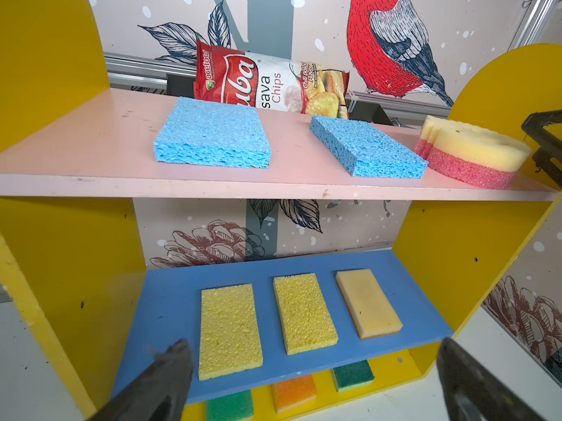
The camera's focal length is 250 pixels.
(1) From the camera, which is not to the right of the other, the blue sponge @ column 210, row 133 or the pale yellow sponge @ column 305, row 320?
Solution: the blue sponge
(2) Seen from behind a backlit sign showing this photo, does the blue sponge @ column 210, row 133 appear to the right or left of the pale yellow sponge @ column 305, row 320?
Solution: right
